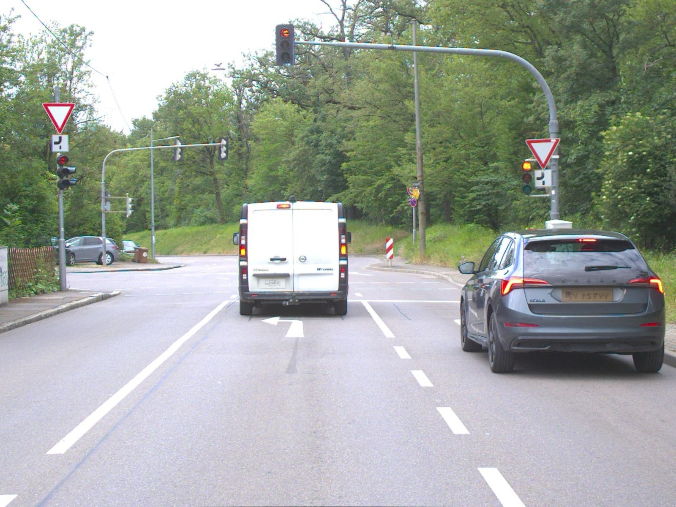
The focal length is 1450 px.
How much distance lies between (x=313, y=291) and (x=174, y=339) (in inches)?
175

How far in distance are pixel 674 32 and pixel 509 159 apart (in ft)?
69.9

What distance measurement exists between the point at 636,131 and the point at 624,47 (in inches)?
239

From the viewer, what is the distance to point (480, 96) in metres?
60.8

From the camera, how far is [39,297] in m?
31.1

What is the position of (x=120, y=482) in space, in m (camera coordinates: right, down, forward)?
(-1.32, 1.37, 8.72)

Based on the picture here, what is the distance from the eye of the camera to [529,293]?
45.8ft

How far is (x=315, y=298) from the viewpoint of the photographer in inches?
943

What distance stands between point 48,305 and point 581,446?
20203mm

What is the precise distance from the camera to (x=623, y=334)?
1368 centimetres

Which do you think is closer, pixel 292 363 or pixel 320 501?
pixel 320 501

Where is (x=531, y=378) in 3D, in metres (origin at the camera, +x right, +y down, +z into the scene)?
(1.99, 1.28, 14.89)

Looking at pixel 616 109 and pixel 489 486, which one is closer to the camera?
pixel 489 486

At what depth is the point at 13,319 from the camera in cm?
2543

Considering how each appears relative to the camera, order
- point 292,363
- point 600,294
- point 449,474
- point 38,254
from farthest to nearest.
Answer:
point 38,254 > point 292,363 > point 600,294 > point 449,474

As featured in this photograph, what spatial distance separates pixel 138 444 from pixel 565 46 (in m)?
42.7

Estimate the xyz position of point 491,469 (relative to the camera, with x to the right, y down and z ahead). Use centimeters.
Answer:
(99, 138, 936)

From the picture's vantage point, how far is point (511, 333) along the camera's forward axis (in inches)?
571

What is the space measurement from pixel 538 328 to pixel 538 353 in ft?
0.87

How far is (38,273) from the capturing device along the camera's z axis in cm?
3133

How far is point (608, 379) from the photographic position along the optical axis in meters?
14.9

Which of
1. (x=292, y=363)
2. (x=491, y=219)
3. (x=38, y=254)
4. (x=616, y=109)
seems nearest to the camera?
(x=292, y=363)

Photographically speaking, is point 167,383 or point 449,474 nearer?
point 449,474
